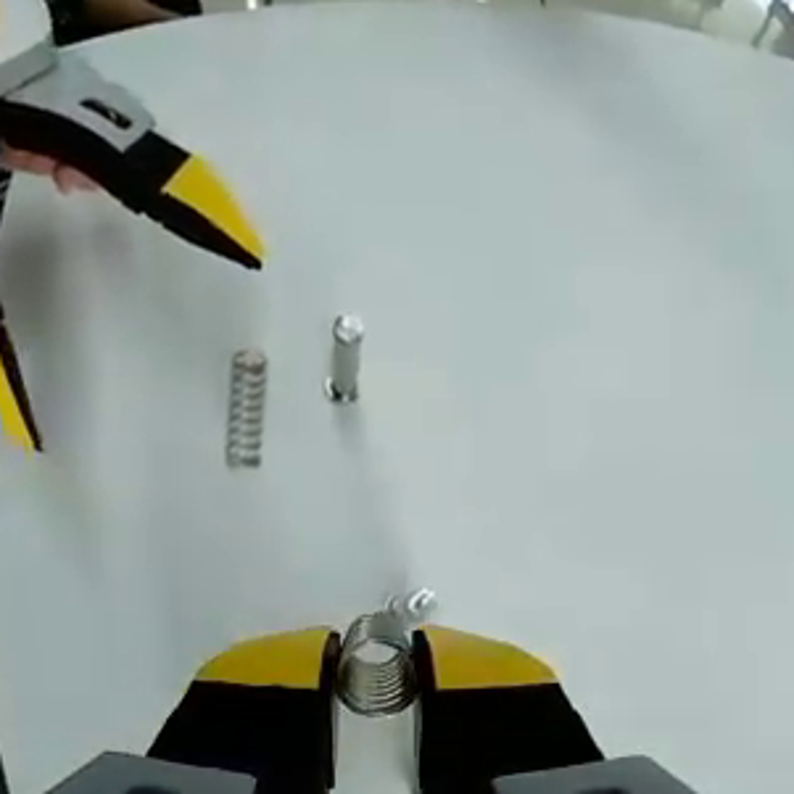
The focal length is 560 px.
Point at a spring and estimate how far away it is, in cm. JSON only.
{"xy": [244, 431], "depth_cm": 24.6}
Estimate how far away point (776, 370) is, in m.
0.284
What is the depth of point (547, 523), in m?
0.238
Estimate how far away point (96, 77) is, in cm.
18.6
